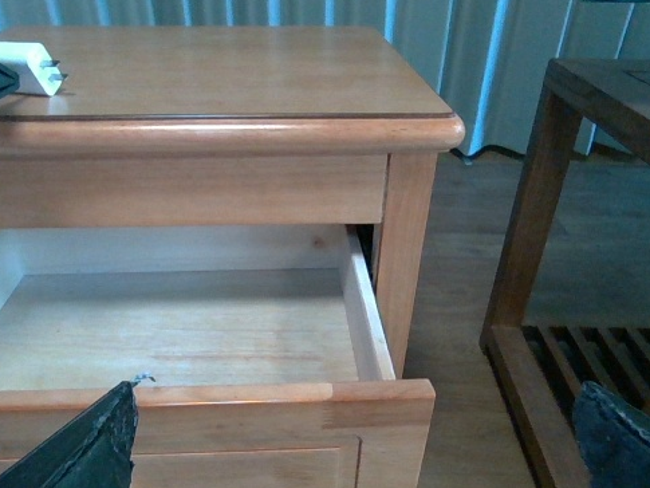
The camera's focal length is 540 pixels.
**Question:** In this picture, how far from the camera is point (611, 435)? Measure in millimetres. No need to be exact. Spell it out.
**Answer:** eighty-nine millimetres

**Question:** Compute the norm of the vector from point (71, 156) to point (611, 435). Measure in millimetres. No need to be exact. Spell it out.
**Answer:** three hundred eighty-six millimetres

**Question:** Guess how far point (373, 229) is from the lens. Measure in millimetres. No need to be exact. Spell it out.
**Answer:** four hundred seventy-nine millimetres

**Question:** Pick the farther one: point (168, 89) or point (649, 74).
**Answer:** point (649, 74)

